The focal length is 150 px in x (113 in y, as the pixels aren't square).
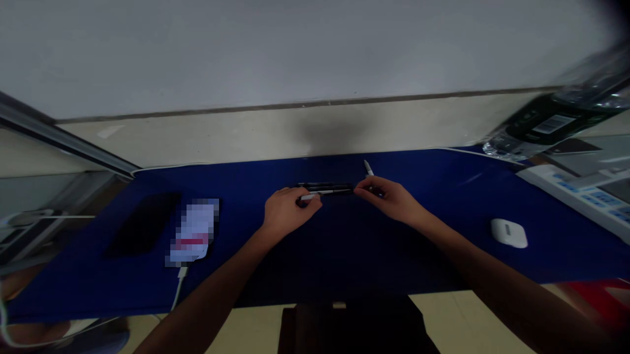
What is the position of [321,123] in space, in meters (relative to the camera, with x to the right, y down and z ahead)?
(-0.001, -0.156, 0.354)

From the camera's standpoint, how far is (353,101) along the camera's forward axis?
326 mm

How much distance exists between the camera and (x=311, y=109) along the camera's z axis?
33.0 cm

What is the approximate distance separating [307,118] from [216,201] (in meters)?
0.334

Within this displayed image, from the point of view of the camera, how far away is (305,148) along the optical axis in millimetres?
401

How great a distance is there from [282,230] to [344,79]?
0.398 metres

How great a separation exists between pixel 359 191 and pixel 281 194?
139 mm

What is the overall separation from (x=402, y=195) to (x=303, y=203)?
0.586ft

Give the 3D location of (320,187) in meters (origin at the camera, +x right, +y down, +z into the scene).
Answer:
(-0.002, 0.040, 0.370)

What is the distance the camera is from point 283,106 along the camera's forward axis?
32.1 centimetres

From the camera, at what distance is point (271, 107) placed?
32.1 cm

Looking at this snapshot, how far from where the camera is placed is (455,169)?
444 millimetres

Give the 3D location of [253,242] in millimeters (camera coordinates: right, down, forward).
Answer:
(-111, 146, 252)

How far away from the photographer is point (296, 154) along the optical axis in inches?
16.23

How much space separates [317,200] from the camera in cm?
27.2

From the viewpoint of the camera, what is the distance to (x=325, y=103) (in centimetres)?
32.6

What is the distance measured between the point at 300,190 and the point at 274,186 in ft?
0.397

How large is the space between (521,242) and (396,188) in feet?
0.834
